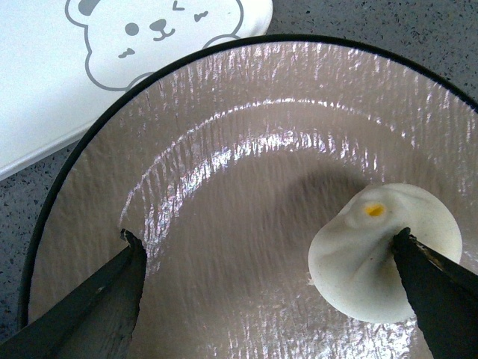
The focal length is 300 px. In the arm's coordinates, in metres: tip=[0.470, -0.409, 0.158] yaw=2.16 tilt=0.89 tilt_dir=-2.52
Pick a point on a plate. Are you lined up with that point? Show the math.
Plate: pixel (225, 160)
Spot straight below the gripper: (258, 260)
Error right in the picture ≈ -0.017 m
Error up in the picture ≈ 0.046 m
Picture right, in the arm's axes = (cos(yaw), sin(yaw)) = (cos(2.16), sin(2.16)) = (-0.556, 0.831)
Picture up, in the arm's axes = (-sin(yaw), cos(yaw)) = (-0.831, -0.556)
Move = error right * picture right + error up * picture up = -0.017 * (-0.556, 0.831) + 0.046 * (-0.831, -0.556) = (-0.029, -0.040) m
Goal = tip + move = (0.470, -0.409) + (-0.029, -0.040) = (0.441, -0.449) m
Distance to move = sqrt((-0.029)^2 + (-0.040)^2) = 0.049 m
Lined up (within 0.02 m)? 0.049 >= 0.02, so no
